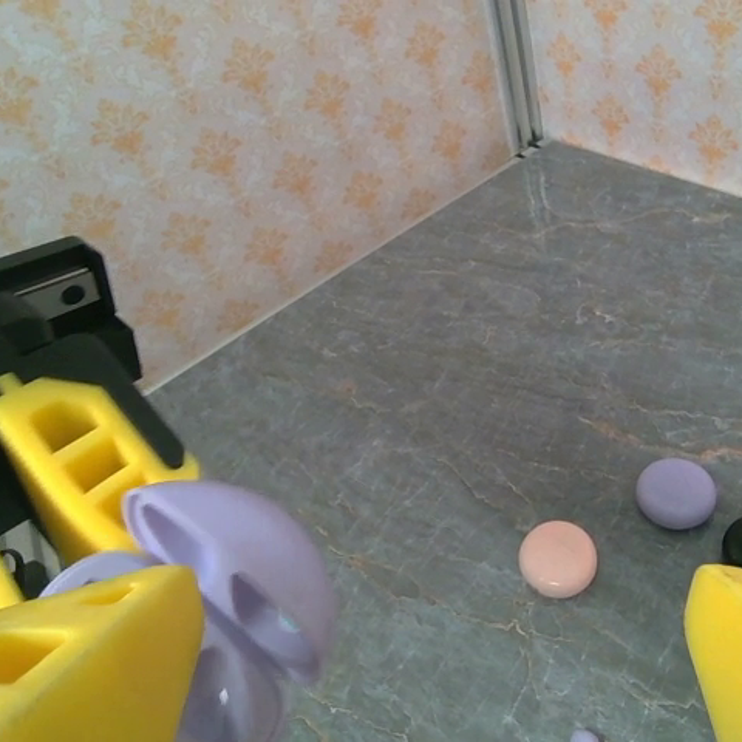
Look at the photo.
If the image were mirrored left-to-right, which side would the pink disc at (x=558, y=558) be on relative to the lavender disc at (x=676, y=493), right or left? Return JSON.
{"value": "right"}
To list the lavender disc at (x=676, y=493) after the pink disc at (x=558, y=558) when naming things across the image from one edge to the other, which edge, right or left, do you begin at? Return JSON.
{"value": "left"}
